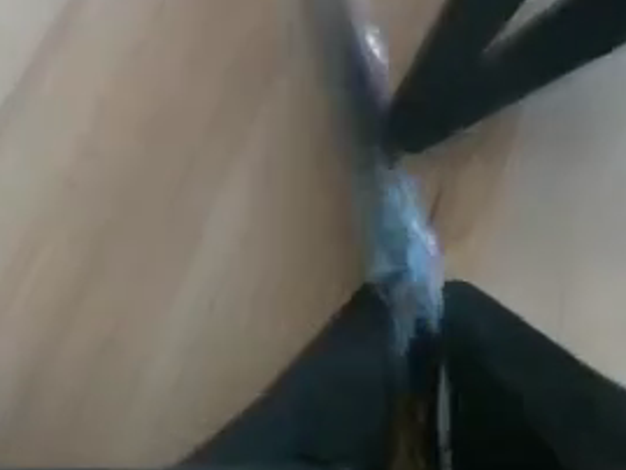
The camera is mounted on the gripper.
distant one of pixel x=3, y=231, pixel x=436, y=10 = pixel x=436, y=10
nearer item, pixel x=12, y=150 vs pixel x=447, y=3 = pixel x=12, y=150
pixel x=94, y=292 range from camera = 10.4 cm
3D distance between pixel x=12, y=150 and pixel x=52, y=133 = 0.6 cm
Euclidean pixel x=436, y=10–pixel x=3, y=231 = 8.4 cm
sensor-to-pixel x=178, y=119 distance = 11.5 cm
